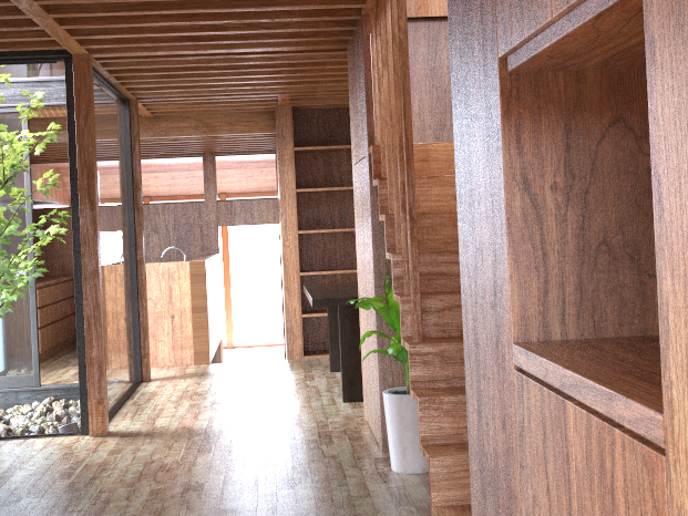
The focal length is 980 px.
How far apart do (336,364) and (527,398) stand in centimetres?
598

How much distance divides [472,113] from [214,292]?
25.3 ft

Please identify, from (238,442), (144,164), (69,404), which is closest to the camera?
(238,442)

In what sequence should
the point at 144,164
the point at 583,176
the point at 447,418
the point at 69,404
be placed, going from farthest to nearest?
the point at 144,164 → the point at 69,404 → the point at 447,418 → the point at 583,176

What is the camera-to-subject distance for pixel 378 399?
5.24 m

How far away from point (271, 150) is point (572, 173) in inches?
365

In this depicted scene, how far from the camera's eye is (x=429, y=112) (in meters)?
6.13

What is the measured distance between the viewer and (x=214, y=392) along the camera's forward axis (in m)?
7.32

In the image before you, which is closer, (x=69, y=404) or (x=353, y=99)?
(x=353, y=99)

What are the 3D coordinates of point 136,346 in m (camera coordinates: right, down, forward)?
(-1.67, 0.71, 7.94)

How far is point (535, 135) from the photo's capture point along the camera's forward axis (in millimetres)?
2211

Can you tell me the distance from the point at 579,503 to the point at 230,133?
7784 mm

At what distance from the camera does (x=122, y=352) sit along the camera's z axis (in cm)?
719

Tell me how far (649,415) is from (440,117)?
15.9 ft

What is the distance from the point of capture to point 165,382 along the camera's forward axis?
791 centimetres

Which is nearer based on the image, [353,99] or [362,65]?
[362,65]

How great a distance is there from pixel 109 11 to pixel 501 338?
3210 mm

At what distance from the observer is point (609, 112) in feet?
7.29

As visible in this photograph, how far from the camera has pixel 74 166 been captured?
5907 mm

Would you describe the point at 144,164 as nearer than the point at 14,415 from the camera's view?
No

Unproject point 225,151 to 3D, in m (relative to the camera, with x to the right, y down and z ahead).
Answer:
(-1.36, -1.22, 11.17)

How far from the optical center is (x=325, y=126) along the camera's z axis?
30.4 feet

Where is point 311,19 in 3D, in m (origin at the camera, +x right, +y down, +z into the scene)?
(-0.17, -1.27, 5.16)
